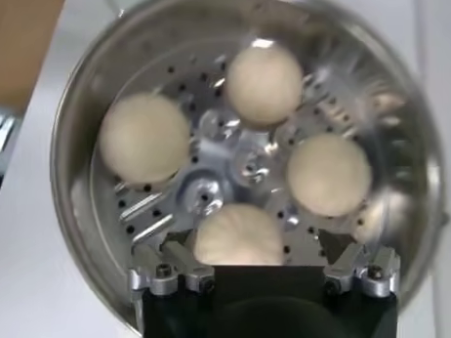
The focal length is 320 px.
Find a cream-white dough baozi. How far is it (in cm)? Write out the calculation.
Location: (145, 127)
Endpoints: (98, 142), (188, 135)
Apparent span = sqrt((188 - 98)**2 + (142 - 135)**2) = 90 px
True span ~ 6.8 cm
Distance = focal length * true span / apparent span = 320 * 6.8 / 90 = 24.2 cm
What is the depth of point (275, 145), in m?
0.306
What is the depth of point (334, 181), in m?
0.264
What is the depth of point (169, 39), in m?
0.297
